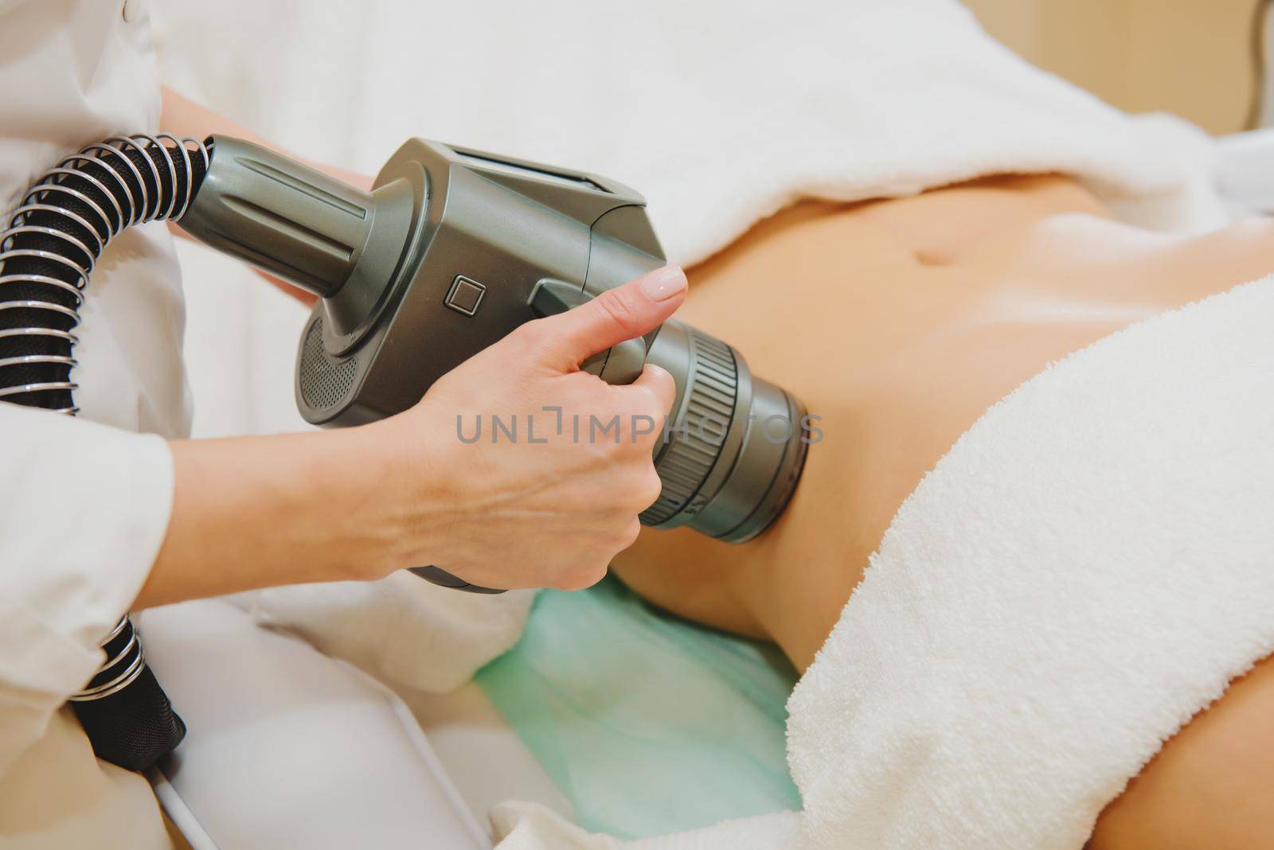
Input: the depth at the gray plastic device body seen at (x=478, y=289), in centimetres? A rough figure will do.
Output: 47
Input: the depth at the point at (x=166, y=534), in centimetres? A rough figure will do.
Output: 40
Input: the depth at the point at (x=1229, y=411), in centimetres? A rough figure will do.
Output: 45
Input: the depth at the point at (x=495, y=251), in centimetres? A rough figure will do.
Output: 47
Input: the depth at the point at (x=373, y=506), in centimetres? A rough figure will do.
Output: 44
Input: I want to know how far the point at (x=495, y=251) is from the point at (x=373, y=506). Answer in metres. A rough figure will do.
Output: 0.11
